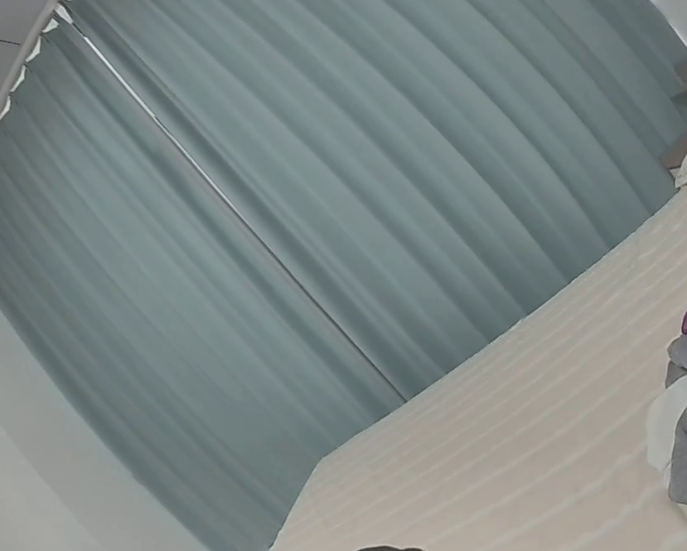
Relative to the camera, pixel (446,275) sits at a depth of 157.9 centimetres.
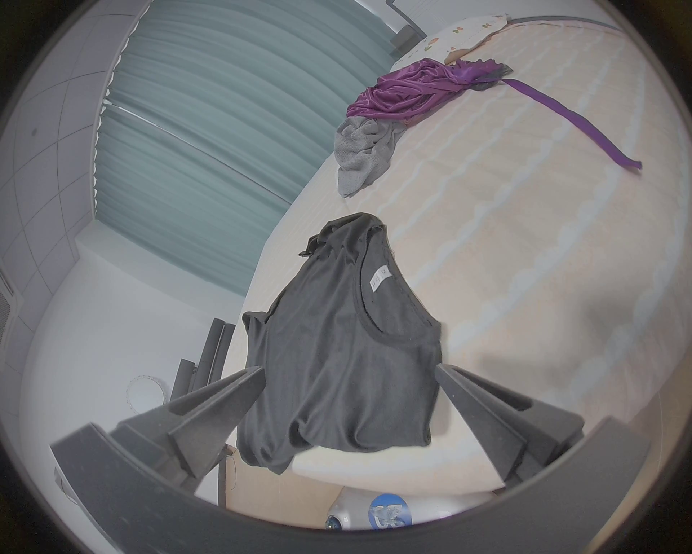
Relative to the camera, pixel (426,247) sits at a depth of 19.2 centimetres.
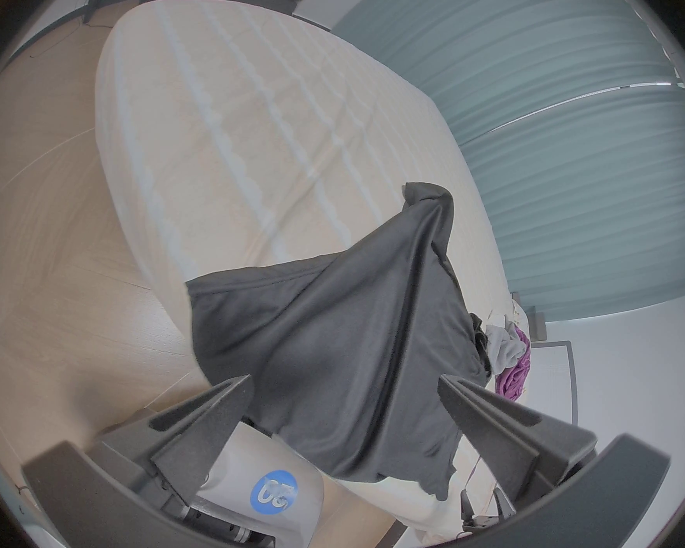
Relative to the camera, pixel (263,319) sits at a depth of 14.1 centimetres.
